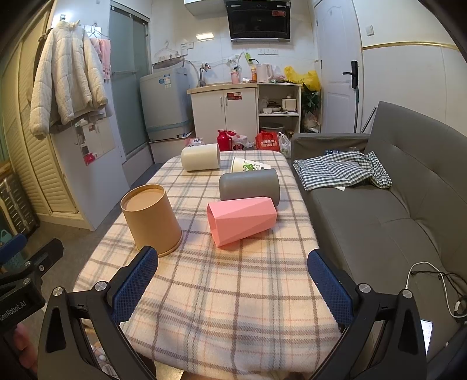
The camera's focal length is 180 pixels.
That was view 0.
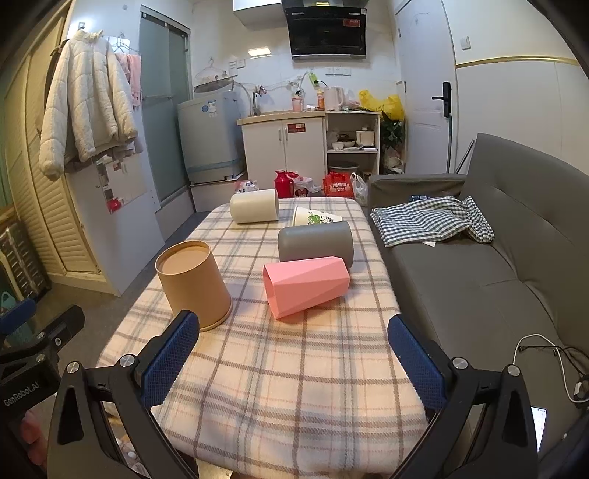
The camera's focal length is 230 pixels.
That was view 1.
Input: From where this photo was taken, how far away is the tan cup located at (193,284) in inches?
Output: 8.9
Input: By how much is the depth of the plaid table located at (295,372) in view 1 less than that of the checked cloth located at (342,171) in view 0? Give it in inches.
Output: 22.3
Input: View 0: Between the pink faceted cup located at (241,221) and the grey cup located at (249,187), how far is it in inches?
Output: 3.0
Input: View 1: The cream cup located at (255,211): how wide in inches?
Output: 2.7
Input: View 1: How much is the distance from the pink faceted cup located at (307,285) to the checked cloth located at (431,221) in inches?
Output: 29.9
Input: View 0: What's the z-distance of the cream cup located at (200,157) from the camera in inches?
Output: 18.2
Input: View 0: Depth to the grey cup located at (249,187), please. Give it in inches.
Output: 11.8
